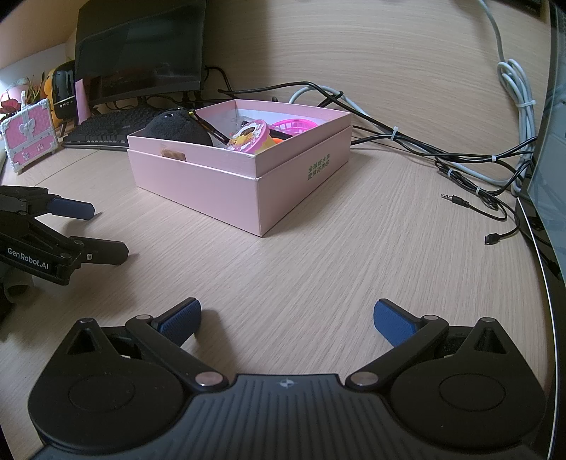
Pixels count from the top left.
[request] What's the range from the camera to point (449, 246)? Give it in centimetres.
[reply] 20.2
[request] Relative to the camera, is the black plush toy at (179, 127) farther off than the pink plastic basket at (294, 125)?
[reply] No.
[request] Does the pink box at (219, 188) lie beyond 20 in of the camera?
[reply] No.
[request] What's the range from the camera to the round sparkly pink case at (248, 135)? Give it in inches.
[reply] 10.3
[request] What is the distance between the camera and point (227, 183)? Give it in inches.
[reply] 7.7
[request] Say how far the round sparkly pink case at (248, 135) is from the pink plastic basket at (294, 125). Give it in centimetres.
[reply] 9.7
